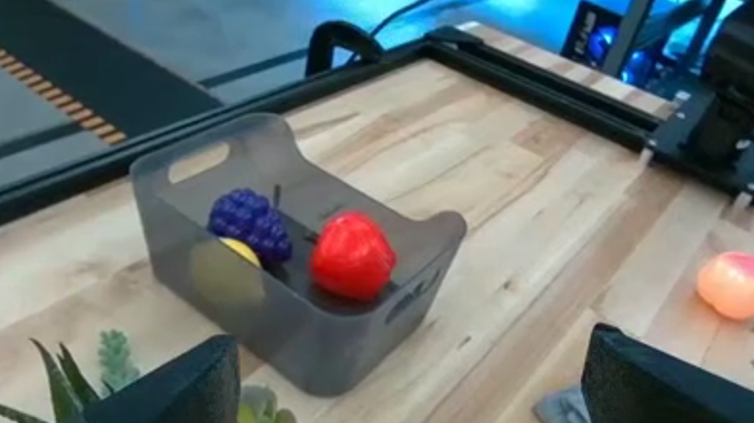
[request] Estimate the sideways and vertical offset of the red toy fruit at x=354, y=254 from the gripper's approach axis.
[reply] left 0.8 centimeters and down 9.1 centimeters
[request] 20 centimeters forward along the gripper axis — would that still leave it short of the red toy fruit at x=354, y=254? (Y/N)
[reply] Y
